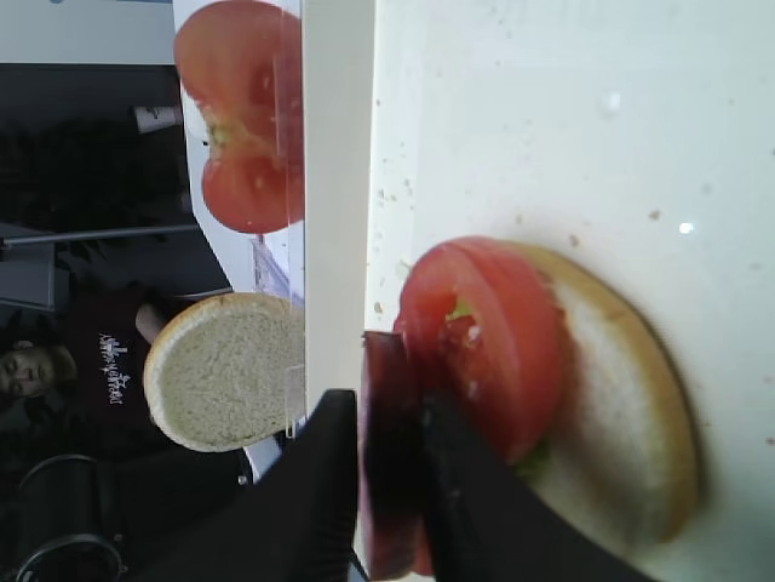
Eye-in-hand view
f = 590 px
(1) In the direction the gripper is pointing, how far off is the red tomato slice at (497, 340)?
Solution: 0.7 cm in the pointing direction.
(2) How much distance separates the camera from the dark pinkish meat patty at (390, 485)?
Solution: I'd say 10.6 cm.
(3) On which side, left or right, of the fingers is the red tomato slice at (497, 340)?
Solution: Right, I think.
